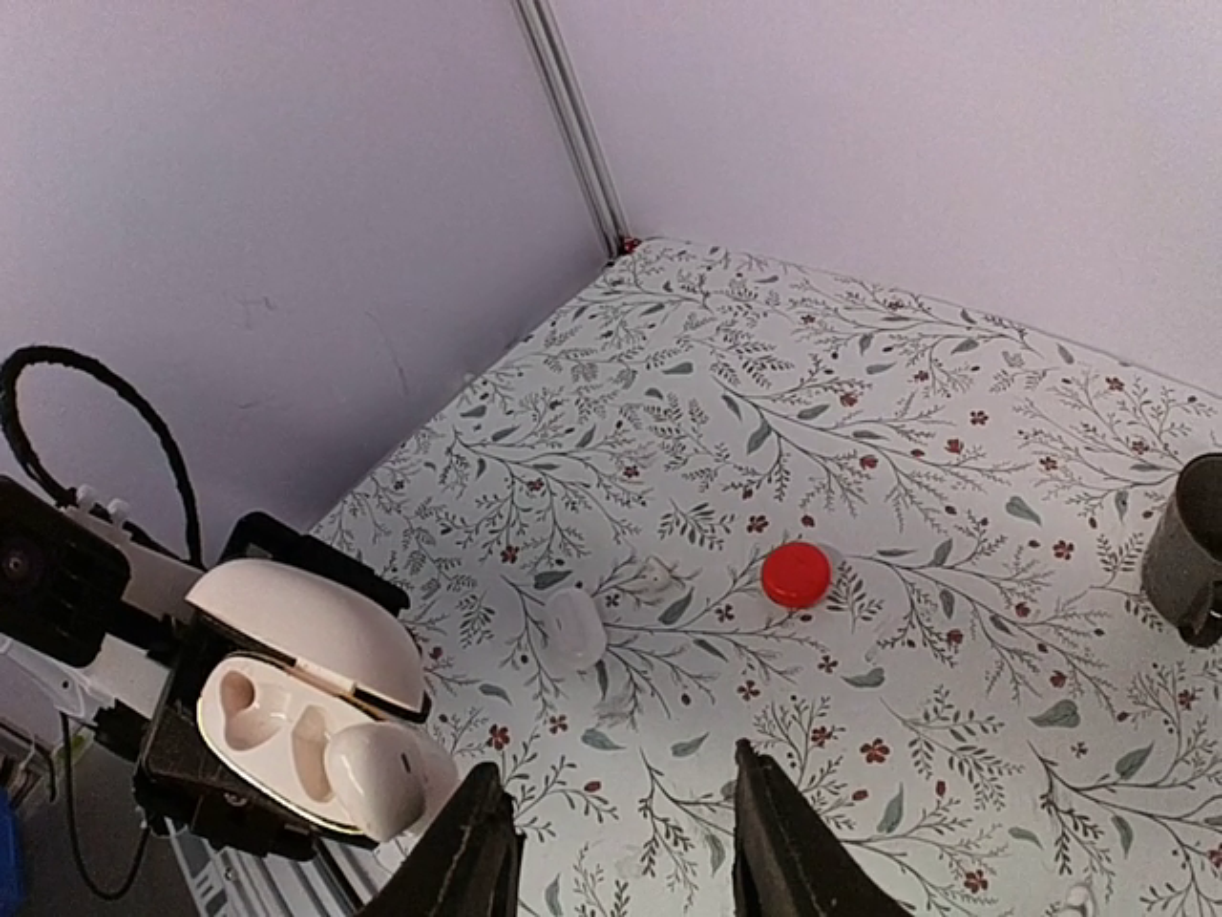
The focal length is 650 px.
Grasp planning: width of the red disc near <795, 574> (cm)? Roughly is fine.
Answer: ~5 cm
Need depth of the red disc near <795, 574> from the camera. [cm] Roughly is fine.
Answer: ~43 cm
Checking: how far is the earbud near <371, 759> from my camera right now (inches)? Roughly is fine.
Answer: ~3 in
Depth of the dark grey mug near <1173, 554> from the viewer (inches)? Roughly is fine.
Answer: ~12 in
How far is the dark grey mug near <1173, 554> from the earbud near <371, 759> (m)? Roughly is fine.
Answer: ~0.44 m
